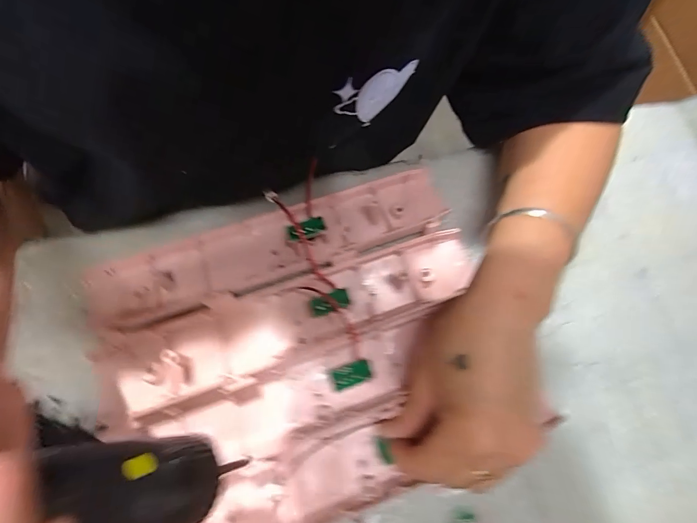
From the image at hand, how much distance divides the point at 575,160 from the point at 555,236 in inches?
2.27

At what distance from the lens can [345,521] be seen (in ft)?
0.73

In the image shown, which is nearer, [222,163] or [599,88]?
[599,88]

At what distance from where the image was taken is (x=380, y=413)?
0.23 metres

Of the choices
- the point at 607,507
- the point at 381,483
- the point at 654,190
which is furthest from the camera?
the point at 654,190

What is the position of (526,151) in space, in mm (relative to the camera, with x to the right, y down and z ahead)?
(127, -78, 251)

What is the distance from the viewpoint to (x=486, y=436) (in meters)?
0.16

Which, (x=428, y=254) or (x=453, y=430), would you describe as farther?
(x=428, y=254)

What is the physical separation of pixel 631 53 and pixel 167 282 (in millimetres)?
356

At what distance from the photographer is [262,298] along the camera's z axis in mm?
257

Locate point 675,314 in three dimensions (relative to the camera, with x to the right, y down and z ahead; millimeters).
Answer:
(245, 40, 264)

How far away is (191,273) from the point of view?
0.27 meters

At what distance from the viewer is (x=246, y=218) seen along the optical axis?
0.919ft

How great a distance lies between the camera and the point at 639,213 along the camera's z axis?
31.3 centimetres

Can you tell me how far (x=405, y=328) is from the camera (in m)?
0.27

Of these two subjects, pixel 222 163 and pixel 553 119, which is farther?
pixel 222 163

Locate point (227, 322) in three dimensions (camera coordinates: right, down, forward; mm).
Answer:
(-88, 44, 258)

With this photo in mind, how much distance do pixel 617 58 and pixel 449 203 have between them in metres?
0.14

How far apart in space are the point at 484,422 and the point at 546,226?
135 mm

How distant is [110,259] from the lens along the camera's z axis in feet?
0.88

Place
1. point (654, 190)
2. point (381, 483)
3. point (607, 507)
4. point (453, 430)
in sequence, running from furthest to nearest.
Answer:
point (654, 190)
point (607, 507)
point (381, 483)
point (453, 430)

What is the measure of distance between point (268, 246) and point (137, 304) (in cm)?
10.3
